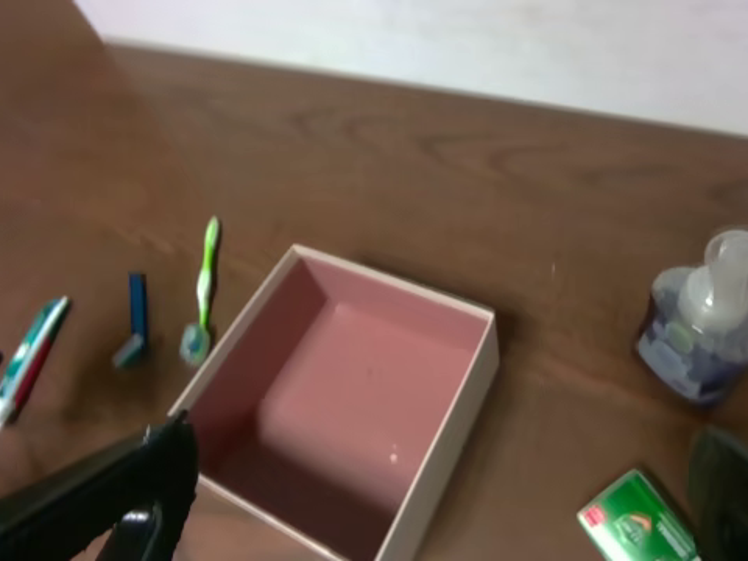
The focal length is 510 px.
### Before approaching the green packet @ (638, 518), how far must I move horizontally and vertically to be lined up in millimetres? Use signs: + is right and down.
(137, 219)

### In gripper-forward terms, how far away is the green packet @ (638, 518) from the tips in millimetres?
172

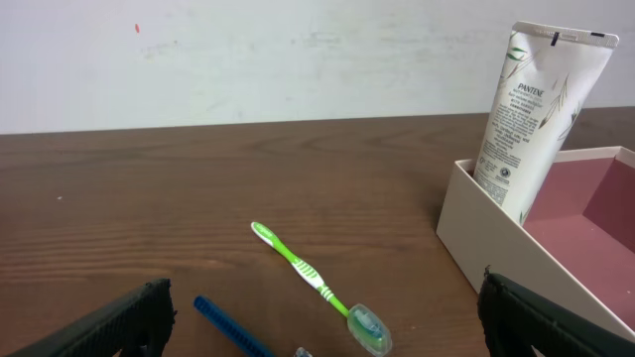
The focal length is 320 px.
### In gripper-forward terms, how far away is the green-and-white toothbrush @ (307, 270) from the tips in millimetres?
157

